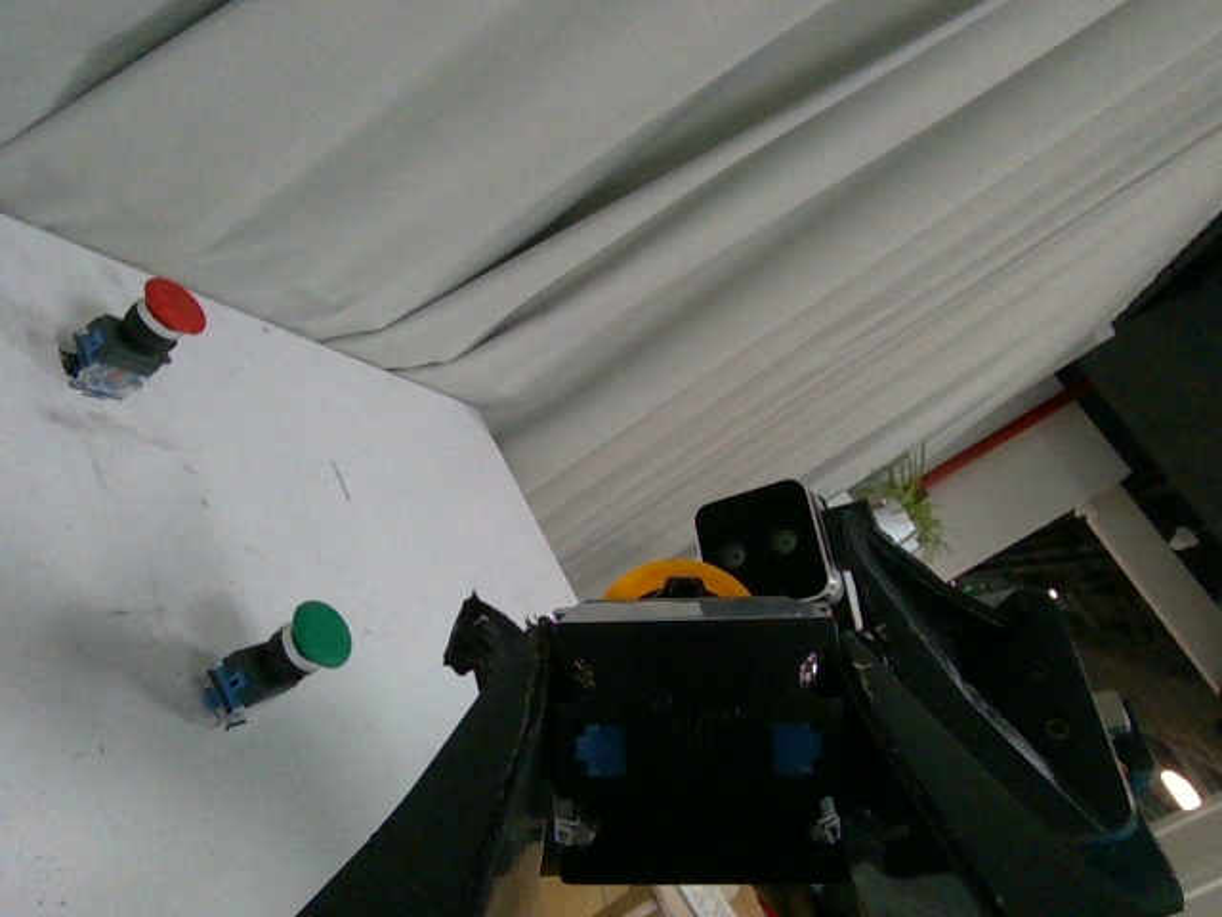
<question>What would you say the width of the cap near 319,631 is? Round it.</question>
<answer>about 4 centimetres</answer>
